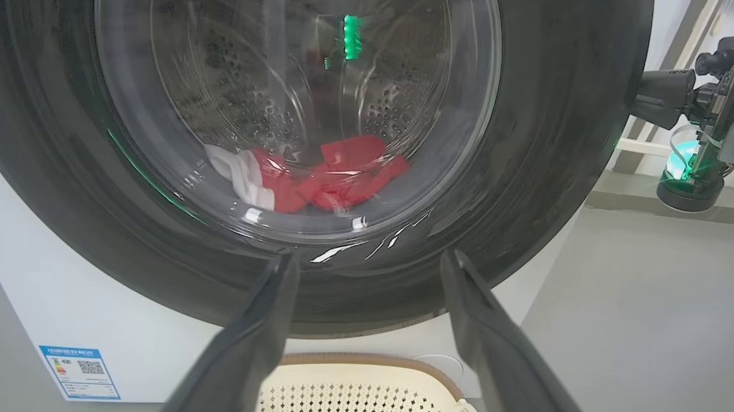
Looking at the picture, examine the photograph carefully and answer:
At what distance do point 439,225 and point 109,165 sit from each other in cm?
28.8

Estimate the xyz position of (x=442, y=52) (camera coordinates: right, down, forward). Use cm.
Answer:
(6.9, -13.8, 32.7)

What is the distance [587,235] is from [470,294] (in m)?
1.27

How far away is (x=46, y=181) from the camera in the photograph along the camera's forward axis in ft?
0.92

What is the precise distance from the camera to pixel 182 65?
1.157 feet

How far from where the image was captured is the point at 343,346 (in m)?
0.45

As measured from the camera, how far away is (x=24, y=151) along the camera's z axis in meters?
0.27

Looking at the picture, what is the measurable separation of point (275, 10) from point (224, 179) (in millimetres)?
170

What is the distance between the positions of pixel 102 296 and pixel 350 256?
26.7 cm

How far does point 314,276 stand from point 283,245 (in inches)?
1.73

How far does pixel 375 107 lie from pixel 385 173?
0.07 m

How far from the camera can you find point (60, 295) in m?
0.37

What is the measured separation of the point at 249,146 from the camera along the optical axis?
0.41 m

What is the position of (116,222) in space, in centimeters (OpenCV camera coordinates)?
(-21.0, 1.4, 30.5)

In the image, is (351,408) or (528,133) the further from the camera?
(351,408)

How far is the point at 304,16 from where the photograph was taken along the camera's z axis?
1.086 feet

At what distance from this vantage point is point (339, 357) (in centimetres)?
45.0

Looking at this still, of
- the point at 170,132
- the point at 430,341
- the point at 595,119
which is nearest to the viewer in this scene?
the point at 595,119

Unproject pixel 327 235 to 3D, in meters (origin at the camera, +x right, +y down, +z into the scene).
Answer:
(-0.040, 0.031, 0.371)

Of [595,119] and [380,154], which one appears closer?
[595,119]

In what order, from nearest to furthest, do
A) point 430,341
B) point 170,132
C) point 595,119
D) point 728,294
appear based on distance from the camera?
point 595,119
point 170,132
point 430,341
point 728,294

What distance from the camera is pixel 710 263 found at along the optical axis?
3.535 feet
